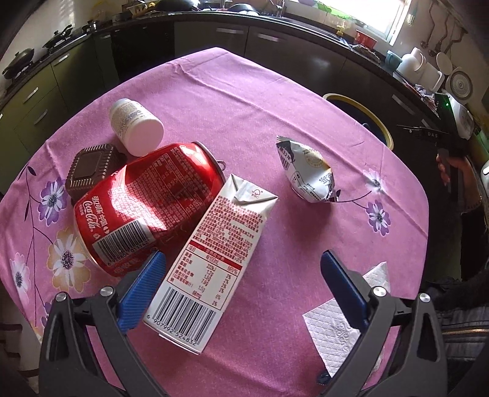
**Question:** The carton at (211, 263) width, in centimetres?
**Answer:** Close to 3.6 cm.

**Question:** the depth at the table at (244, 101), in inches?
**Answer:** Its depth is about 10.2 in.

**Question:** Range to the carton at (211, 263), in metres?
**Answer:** I'd say 0.098 m.

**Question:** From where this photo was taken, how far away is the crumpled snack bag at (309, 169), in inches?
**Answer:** It's roughly 6.5 in from the lens.

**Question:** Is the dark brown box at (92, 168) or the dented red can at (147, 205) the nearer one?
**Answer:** The dented red can sits closer.

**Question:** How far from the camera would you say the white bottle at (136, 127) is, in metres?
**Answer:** Its depth is about 0.152 m.

